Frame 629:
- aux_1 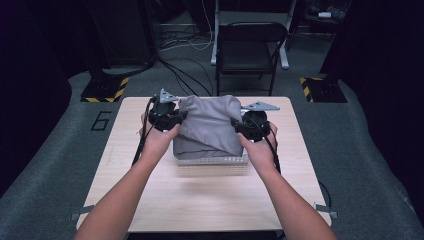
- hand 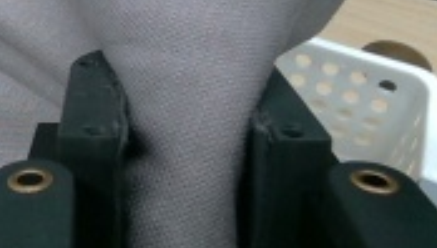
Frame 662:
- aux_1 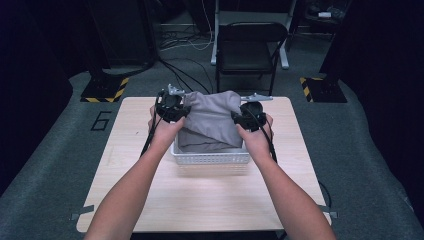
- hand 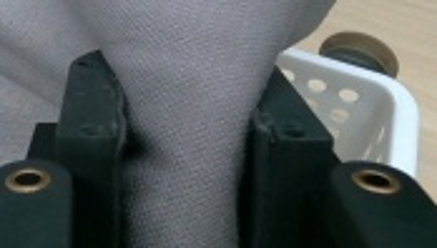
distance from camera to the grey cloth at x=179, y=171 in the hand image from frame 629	0.084 metres
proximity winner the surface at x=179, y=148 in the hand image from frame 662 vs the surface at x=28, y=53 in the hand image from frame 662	the surface at x=179, y=148 in the hand image from frame 662
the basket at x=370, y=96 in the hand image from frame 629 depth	0.319 metres
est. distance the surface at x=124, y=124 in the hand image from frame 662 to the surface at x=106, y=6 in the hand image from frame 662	0.020 metres
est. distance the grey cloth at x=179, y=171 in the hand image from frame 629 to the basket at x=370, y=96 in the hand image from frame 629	0.252 metres
